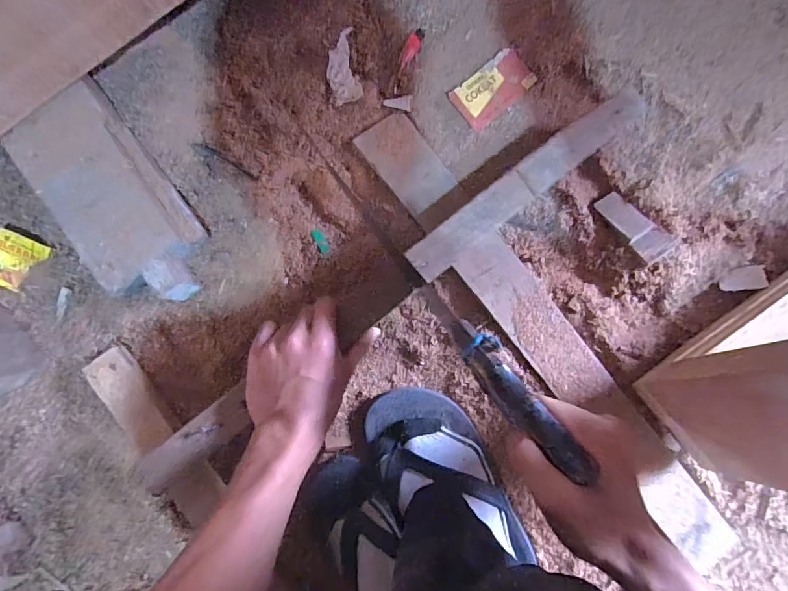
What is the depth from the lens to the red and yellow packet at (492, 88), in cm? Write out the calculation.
Edge pixels: (461, 114), (524, 63)
True span across the view ~ 9.2 cm
Span in the image = sqrt((524 - 461)**2 + (114 - 63)**2) = 81 px
Focal length ~ 440 px
Distance from the camera = focal length * true span / span in the image = 440 * 9.2 / 81 = 50.0 cm
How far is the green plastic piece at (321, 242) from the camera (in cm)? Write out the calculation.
Edge pixels: (314, 229), (327, 253)
True span across the view ~ 3.1 cm
Span in the image = sqrt((327 - 314)**2 + (253 - 229)**2) = 27 px
Distance from the camera = focal length * true span / span in the image = 440 * 3.1 / 27 = 50.5 cm
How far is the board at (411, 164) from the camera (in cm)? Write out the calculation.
Edge pixels: (374, 124), (435, 201)
True span across the view ~ 10.9 cm
Span in the image = sqrt((435 - 374)**2 + (201 - 124)**2) = 98 px
Distance from the camera = focal length * true span / span in the image = 440 * 10.9 / 98 = 48.9 cm
